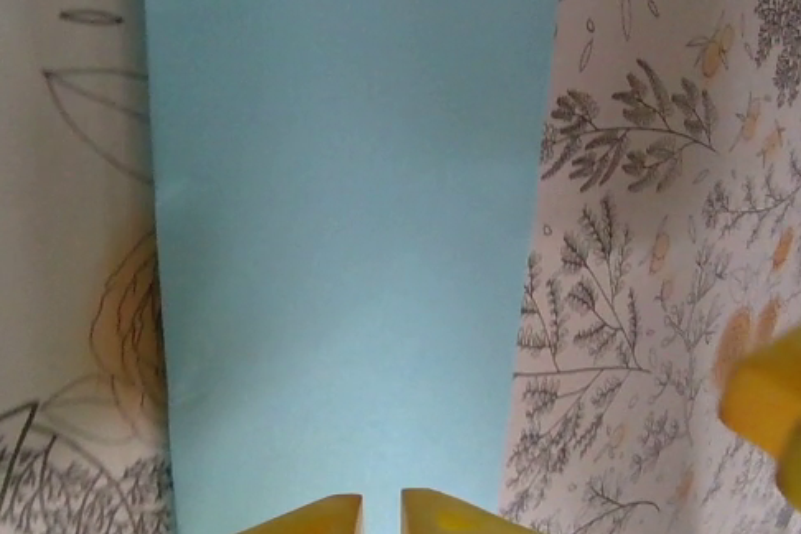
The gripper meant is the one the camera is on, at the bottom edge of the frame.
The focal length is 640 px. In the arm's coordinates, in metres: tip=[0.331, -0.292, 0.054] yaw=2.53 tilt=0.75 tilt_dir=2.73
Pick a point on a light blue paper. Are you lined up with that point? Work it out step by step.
Light blue paper: at (350, 43)
Going straight down, the gripper lands at: (251, 430)
Offset right in the image ~ 0.023 m
Offset up in the image ~ 0.068 m
Image right, in the arm's axes = (cos(yaw), sin(yaw)) = (cos(2.53), sin(2.53)) = (-0.819, 0.574)
Image up, in the arm's axes = (-sin(yaw), cos(yaw)) = (-0.574, -0.819)
Move = offset right * image right + offset up * image up = 0.023 * (-0.819, 0.574) + 0.068 * (-0.574, -0.819) = (-0.058, -0.042) m
Target = tip + move = (0.331, -0.292) + (-0.058, -0.042) = (0.273, -0.334) m
Length of the move = sqrt((-0.058)**2 + (-0.042)**2) = 0.072 m
Lined up (within 0.02 m)? 0.072 >= 0.02, so no
